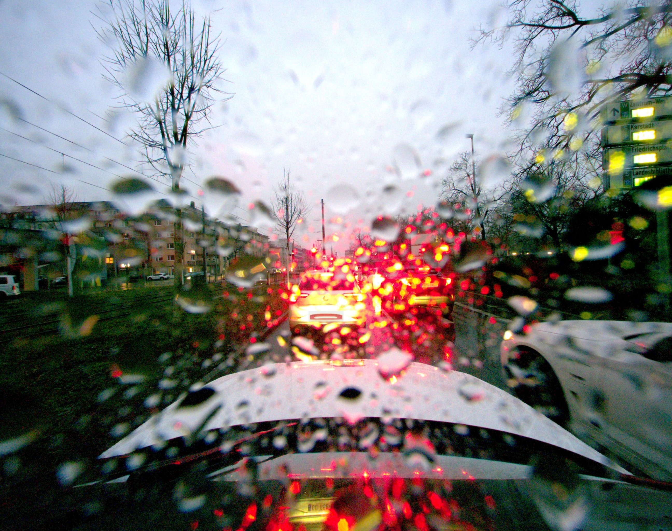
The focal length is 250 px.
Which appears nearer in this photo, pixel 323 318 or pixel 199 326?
pixel 323 318

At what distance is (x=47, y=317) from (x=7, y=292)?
20946 millimetres

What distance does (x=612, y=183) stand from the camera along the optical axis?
6348mm

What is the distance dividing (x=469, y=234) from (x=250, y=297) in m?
12.2

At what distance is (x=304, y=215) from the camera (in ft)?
49.8

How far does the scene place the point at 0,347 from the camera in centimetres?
511

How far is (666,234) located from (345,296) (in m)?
28.6

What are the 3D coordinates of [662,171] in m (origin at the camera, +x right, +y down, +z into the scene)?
(7.91, -2.26, 6.19)

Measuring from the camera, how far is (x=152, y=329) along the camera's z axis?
20.8 ft

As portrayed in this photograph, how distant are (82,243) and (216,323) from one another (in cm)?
4063

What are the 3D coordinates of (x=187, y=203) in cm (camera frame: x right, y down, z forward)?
(-304, -119, 500)

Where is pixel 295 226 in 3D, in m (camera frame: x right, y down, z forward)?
(-2.63, -2.15, 14.62)

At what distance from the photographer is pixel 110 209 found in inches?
2347

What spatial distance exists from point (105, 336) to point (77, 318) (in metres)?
4.22

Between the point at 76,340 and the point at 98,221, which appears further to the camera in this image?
the point at 98,221

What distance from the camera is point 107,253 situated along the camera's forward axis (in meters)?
36.4

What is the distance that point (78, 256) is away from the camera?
32.4 m

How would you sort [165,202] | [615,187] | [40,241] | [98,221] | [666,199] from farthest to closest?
[98,221] > [40,241] > [666,199] > [615,187] > [165,202]

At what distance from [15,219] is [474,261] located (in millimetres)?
66942

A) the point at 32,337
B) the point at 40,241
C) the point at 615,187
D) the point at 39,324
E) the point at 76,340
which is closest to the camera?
the point at 76,340

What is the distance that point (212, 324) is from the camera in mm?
6379

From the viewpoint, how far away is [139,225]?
57180mm

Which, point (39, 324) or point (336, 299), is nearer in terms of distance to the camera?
point (336, 299)
